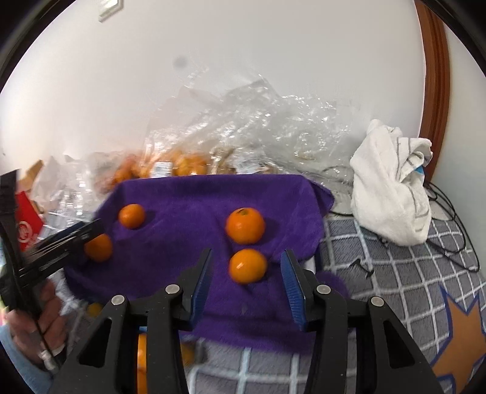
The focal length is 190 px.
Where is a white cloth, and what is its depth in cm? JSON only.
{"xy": [390, 204], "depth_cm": 16.8}
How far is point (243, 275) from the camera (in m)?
0.16
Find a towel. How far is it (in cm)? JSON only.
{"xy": [188, 211], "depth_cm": 26.8}
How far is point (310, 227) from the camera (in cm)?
18.8
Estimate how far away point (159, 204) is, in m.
0.29
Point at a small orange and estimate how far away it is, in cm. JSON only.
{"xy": [245, 225], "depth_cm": 19.8}
